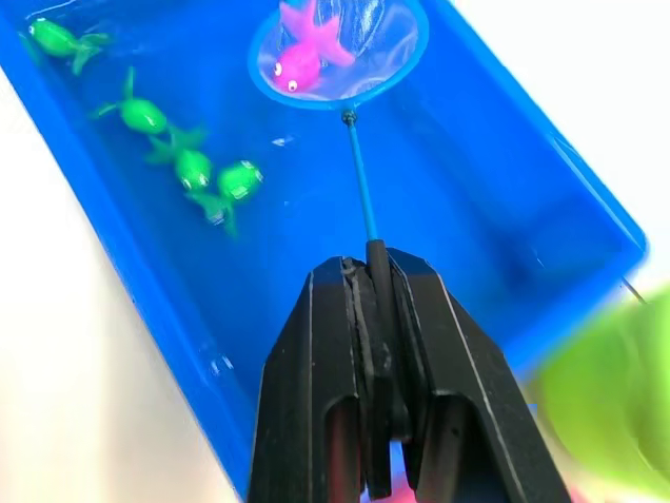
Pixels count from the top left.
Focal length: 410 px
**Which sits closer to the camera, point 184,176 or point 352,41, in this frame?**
point 352,41

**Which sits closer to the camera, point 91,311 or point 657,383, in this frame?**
point 657,383

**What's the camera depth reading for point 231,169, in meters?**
0.204 metres

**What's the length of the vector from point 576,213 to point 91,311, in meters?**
0.229 metres

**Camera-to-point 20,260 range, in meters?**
0.188 metres

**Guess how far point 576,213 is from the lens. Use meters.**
0.190 metres

